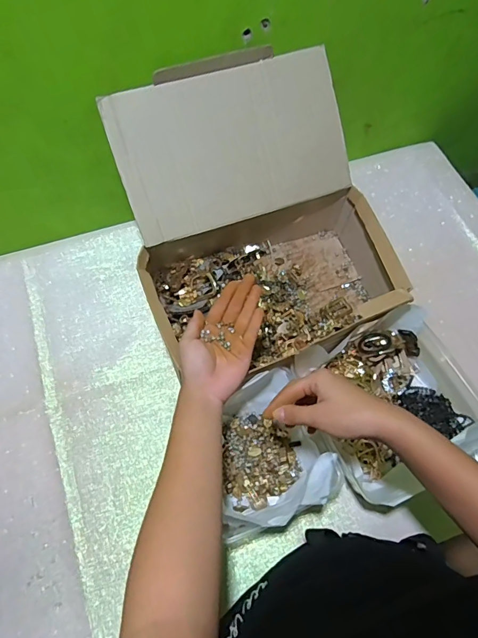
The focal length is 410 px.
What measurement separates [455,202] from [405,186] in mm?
89

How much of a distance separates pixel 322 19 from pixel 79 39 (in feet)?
1.012

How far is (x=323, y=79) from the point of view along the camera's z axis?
0.566 m

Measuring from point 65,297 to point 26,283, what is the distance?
0.238 feet

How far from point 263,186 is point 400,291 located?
0.238 m

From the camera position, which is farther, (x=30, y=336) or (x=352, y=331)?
(x=30, y=336)

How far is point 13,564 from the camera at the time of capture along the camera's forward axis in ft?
1.588

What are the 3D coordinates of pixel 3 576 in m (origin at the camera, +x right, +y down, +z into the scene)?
(-0.271, 0.296, 0.478)

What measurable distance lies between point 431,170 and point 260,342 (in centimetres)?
48.7

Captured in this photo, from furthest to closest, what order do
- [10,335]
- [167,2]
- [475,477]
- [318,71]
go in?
[10,335], [318,71], [167,2], [475,477]

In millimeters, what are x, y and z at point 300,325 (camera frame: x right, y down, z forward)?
(85, 9, 572)

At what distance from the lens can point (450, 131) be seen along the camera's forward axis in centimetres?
83.1

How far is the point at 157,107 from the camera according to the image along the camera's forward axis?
0.538 meters

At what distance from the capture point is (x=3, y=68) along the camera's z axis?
463 millimetres

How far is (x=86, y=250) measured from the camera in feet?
2.253

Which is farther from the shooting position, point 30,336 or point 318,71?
point 30,336

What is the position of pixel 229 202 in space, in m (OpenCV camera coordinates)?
(-0.013, -0.166, 0.589)

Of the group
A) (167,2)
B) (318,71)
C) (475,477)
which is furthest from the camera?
(318,71)

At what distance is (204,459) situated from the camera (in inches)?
15.41

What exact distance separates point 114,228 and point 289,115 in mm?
331

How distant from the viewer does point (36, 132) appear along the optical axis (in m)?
0.533

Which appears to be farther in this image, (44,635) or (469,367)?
(469,367)

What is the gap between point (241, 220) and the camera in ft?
1.970
